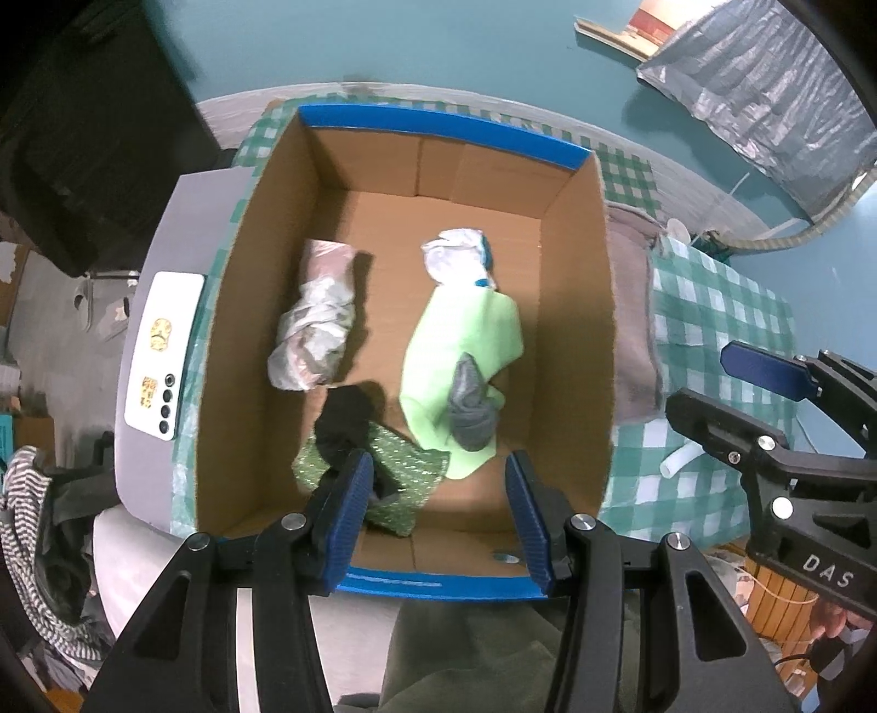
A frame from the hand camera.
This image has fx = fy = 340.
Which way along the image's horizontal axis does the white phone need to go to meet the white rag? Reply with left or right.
Right.
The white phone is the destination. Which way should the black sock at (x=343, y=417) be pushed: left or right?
Left.
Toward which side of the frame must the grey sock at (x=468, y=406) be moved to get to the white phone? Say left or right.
Left.
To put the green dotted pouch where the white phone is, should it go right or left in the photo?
Left.
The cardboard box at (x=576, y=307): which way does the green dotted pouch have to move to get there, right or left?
Right.
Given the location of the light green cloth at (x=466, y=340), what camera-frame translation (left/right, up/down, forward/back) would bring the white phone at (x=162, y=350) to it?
Right by 28.4 cm / up by 0.2 cm / back by 0.5 cm.
